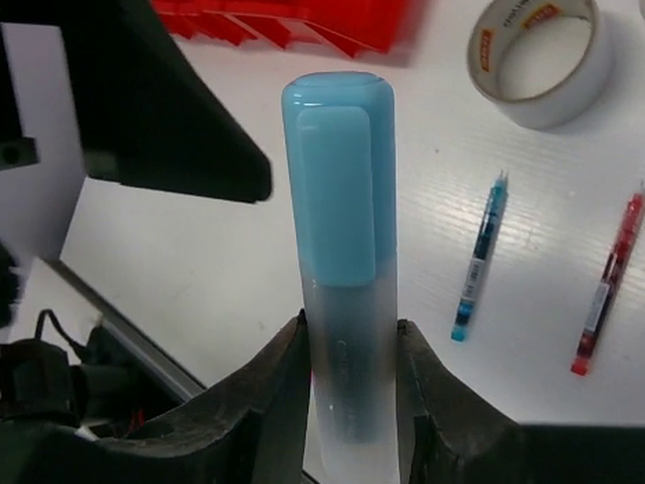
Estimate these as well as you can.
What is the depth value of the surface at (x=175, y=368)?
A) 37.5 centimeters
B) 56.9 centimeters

B

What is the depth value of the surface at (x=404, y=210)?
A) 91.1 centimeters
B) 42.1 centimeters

B

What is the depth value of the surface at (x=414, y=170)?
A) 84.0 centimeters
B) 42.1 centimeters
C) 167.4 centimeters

B

